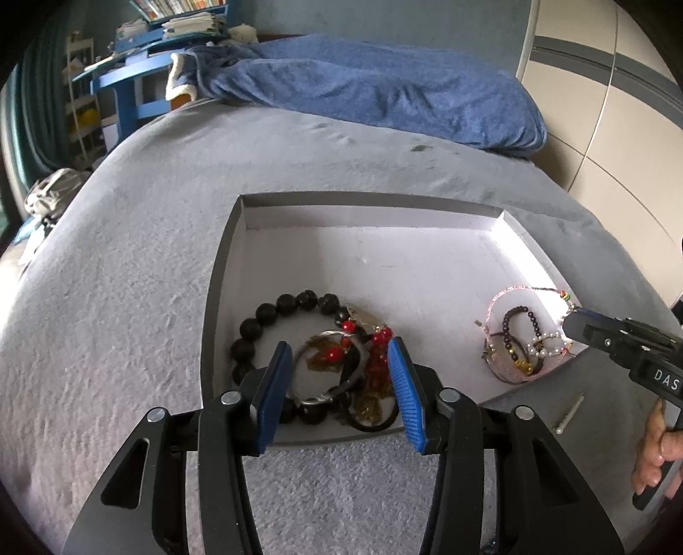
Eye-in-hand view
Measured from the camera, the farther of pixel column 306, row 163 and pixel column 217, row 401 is pixel column 306, row 163.
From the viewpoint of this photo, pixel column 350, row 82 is 655 mm away.
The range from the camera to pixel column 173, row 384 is 124 mm.
